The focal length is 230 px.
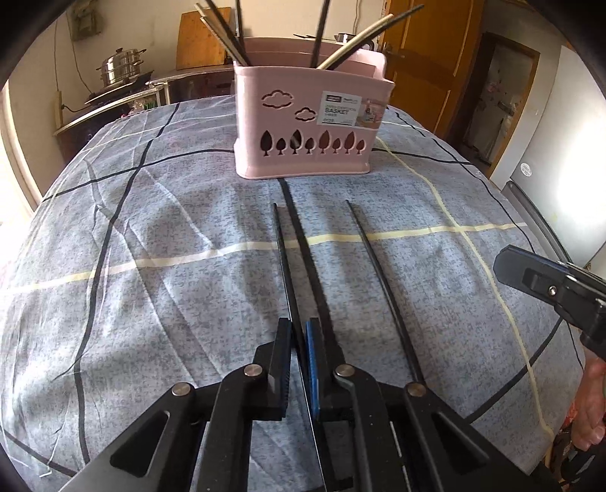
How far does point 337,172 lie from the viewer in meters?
0.23

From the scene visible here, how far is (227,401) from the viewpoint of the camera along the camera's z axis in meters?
0.06

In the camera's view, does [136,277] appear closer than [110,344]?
No

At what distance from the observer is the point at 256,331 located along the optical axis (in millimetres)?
125

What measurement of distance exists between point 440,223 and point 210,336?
0.22 metres

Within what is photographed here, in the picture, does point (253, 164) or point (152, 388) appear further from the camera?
point (253, 164)

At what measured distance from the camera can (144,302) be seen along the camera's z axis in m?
0.12

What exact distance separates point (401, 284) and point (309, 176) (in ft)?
0.46

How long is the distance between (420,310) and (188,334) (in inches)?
5.88

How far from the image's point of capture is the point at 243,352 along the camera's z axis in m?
0.12

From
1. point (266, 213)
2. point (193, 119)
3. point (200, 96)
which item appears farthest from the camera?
point (200, 96)

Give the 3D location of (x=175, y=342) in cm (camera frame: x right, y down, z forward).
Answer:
(-7.1, 4.4, 11.3)

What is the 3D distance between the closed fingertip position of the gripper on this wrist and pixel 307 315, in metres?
0.008

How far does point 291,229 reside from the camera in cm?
17.4

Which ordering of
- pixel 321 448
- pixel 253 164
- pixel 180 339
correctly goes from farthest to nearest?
pixel 253 164 > pixel 180 339 > pixel 321 448

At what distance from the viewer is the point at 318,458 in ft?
0.28

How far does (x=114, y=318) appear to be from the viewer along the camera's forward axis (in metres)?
0.11

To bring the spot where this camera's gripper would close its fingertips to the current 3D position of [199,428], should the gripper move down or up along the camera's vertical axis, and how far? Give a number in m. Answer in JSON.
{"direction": "down", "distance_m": 0.020}

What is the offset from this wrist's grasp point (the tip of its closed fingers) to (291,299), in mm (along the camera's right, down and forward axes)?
(-5, -14, 8)

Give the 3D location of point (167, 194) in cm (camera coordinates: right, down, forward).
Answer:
(-12.3, -6.5, 18.3)

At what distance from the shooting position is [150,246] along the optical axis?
14.9cm

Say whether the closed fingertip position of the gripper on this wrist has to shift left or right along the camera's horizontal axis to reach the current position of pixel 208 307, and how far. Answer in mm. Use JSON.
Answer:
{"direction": "left", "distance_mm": 54}

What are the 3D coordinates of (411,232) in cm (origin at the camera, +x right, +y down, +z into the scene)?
(9.9, -2.9, 18.9)

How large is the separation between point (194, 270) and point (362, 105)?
0.20 meters

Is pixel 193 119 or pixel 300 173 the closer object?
pixel 300 173

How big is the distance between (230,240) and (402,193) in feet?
0.60

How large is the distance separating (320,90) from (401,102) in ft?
4.95
